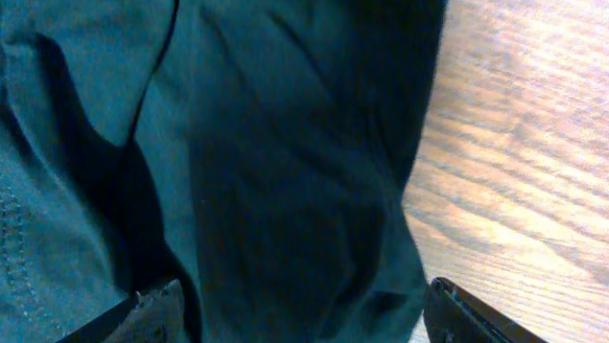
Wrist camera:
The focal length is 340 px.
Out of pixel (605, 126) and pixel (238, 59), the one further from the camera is pixel (605, 126).
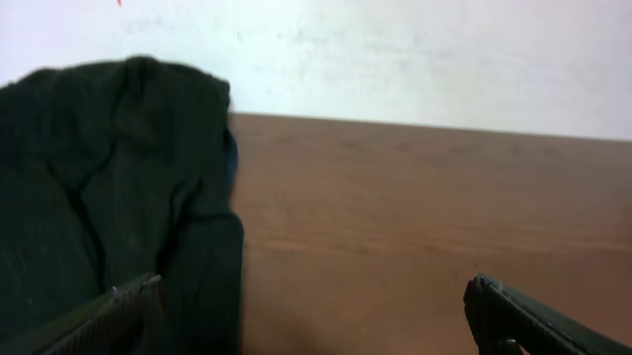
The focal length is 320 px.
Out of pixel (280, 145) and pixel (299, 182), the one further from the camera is pixel (280, 145).
